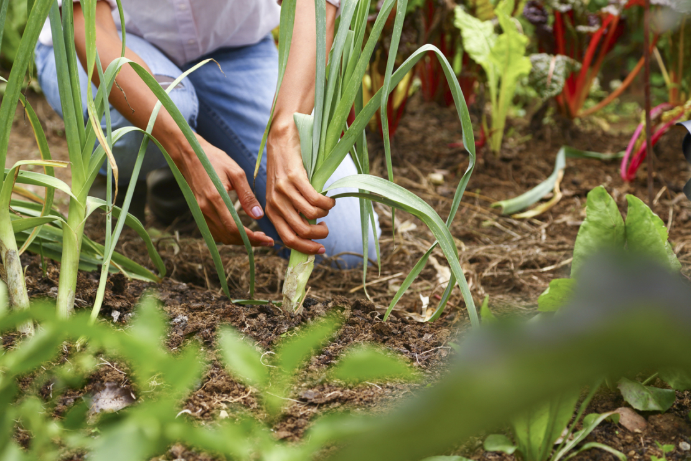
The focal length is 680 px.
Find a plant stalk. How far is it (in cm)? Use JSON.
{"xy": [70, 258], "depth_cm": 84.1}
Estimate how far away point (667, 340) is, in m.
0.37
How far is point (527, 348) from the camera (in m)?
0.38
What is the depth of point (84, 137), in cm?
84.7
